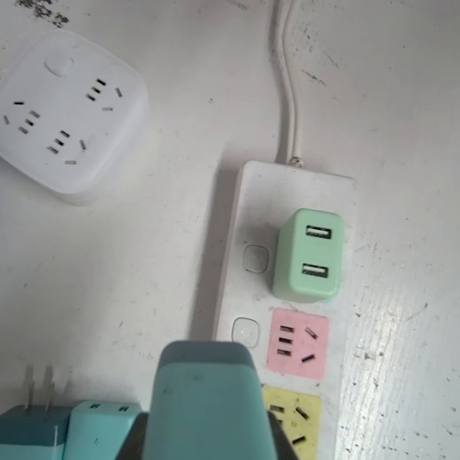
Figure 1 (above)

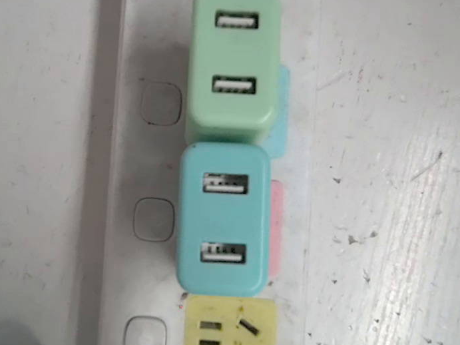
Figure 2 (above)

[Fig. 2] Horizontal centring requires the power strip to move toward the right.
